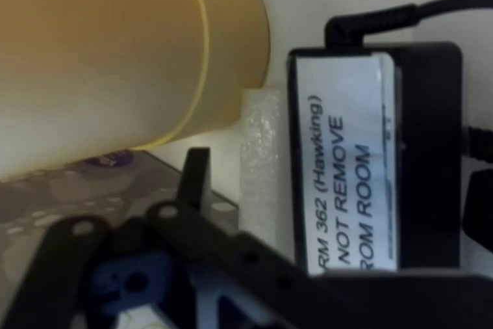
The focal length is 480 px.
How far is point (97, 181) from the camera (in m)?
0.23
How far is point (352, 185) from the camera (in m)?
0.14
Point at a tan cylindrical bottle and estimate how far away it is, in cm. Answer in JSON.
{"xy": [49, 40], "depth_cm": 12.6}
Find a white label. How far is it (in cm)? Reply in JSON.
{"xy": [343, 82], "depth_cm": 13.3}
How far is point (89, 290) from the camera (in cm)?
9.3
